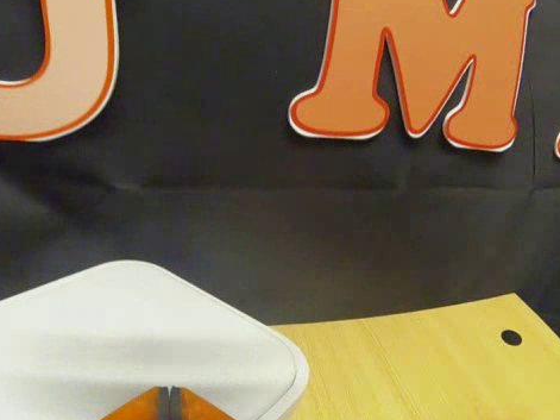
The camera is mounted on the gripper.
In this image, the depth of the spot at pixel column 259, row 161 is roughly 45.0 centimetres.
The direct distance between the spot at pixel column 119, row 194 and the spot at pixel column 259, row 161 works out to 17.6 centimetres.
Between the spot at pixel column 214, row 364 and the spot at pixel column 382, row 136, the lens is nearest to the spot at pixel column 214, row 364.
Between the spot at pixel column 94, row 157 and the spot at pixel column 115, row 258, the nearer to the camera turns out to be the spot at pixel column 94, row 157.
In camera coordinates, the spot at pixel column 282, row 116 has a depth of 42.3 centimetres.
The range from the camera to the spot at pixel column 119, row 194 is 42.8 centimetres.
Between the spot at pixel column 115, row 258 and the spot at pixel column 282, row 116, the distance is 30.8 centimetres.
